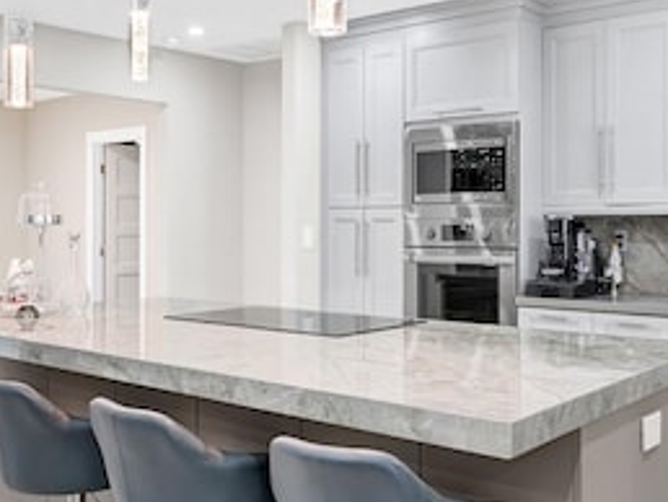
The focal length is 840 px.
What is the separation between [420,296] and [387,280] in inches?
9.7

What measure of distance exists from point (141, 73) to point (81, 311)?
99cm

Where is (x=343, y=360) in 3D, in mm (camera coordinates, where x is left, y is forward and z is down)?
(-22, 2078, 275)

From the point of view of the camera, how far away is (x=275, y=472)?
5.54ft

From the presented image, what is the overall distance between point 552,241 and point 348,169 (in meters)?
1.38

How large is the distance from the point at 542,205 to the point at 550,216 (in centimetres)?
10

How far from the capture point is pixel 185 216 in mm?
6428

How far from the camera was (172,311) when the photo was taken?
131 inches

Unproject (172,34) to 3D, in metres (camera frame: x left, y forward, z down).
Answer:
(1.10, 5.68, -1.47)

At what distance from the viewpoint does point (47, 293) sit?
3.29 metres

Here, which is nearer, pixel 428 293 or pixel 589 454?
pixel 589 454

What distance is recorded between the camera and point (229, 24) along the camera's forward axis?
5.34 metres

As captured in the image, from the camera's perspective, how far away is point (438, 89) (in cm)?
481

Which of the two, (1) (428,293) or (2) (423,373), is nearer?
(2) (423,373)

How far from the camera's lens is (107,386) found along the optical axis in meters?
2.84

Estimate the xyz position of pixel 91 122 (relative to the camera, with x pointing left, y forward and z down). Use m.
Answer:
(2.44, 8.39, -1.29)

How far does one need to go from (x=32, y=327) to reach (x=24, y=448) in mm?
557

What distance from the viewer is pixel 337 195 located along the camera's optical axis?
5.34m

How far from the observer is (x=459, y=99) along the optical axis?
472 centimetres

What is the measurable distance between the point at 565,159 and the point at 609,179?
11.4 inches
